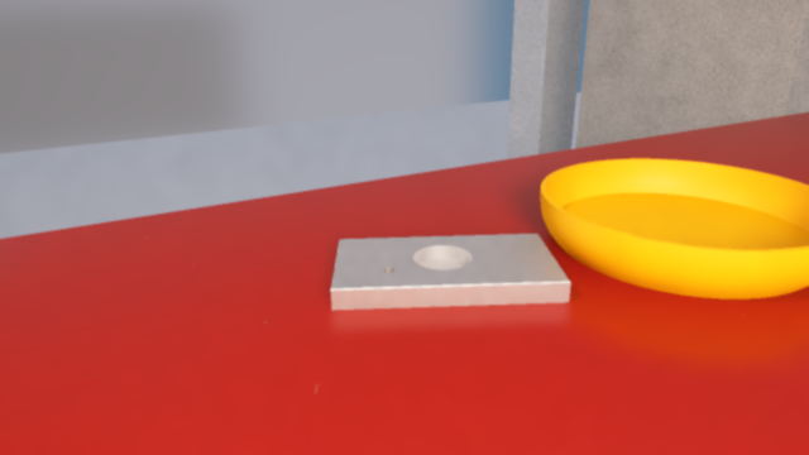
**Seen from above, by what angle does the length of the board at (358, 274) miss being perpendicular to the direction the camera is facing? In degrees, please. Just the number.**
2

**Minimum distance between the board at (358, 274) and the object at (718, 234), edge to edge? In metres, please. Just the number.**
0.007

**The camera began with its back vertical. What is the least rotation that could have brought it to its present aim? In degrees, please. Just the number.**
21

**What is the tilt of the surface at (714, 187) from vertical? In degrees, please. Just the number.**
17

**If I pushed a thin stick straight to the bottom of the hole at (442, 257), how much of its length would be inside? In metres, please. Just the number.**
0.007

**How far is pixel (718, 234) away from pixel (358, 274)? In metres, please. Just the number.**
0.194

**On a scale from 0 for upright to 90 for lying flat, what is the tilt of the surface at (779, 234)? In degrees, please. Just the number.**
90

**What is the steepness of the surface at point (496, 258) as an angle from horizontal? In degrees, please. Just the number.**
0

